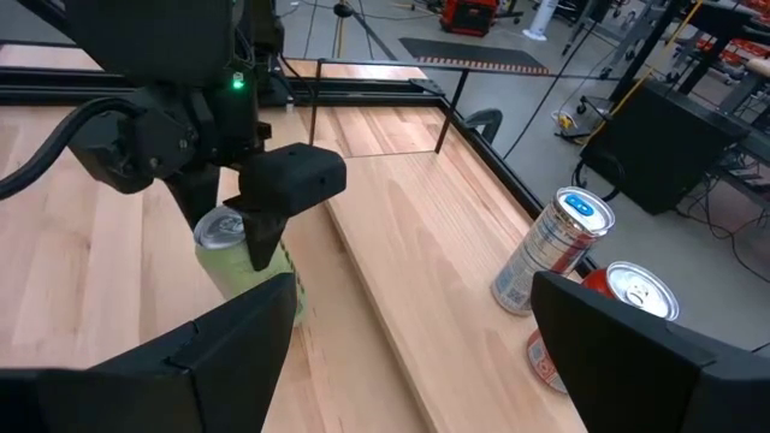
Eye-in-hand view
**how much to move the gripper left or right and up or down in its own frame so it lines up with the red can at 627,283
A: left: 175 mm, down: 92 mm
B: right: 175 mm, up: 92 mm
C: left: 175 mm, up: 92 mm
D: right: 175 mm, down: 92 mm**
D

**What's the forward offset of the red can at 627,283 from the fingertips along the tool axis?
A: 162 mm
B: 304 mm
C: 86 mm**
A

